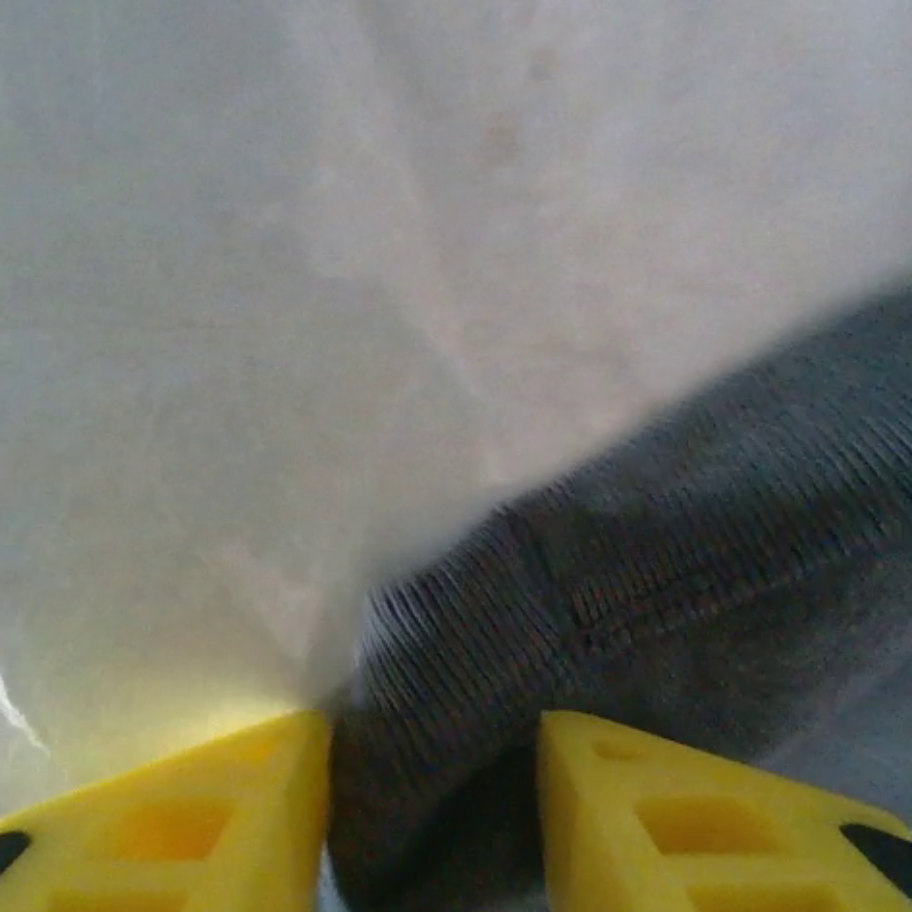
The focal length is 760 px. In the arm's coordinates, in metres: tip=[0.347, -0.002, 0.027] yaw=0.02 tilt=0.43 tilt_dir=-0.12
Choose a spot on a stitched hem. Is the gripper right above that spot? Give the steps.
Stitched hem: pixel (590, 600)
Where the gripper would land: (431, 751)
Offset right in the image ≈ 0.016 m
Offset up in the image ≈ 0.023 m
Image right, in the arm's axes = (cos(yaw), sin(yaw)) = (cos(0.02), sin(0.02)) = (1.000, 0.020)
Image up, in the arm's axes = (-sin(yaw), cos(yaw)) = (-0.020, 1.000)
Move = offset right × image right + offset up × image up = 0.016 × (1.000, 0.020) + 0.023 × (-0.020, 1.000) = (0.016, 0.023) m
Goal = tip + move = (0.347, -0.002) + (0.016, 0.023) = (0.363, 0.021) m
Length of the move = √(0.016² + 0.023²) = 0.028 m
Lined up (within 0.02 m)? 0.028 ≥ 0.02, so no
